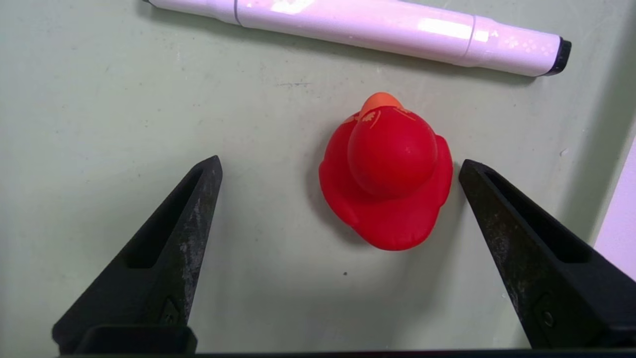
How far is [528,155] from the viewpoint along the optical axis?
0.13m

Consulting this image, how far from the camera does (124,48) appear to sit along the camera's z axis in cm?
12.3

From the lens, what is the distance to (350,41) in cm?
11.1

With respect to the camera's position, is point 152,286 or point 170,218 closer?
point 152,286

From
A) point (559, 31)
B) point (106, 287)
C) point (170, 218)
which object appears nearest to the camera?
point (106, 287)

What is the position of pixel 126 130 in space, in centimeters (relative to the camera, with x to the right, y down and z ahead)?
(-7.6, -2.0, 12.7)

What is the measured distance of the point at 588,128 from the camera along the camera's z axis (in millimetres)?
124

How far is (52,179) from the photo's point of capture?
0.13m

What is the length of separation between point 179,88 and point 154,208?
1.94 inches

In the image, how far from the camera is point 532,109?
0.405ft

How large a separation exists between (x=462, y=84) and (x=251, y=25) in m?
0.08

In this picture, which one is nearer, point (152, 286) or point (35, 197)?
point (152, 286)

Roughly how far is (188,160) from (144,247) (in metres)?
0.06

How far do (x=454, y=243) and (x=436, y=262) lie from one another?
1.1 cm

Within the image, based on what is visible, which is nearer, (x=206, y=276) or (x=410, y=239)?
(x=410, y=239)

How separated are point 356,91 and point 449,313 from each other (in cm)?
10.0

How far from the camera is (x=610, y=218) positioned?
0.13m

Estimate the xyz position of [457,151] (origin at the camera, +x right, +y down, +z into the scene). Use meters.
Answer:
(0.055, -0.012, 0.126)

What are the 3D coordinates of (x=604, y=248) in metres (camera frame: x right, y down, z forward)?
(0.119, 0.028, 0.132)

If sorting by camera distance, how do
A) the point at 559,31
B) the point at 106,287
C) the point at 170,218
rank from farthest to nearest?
the point at 559,31 > the point at 170,218 > the point at 106,287

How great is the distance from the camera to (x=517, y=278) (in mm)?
86

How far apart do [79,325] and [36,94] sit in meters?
0.11

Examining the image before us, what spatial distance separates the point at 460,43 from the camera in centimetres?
10.7
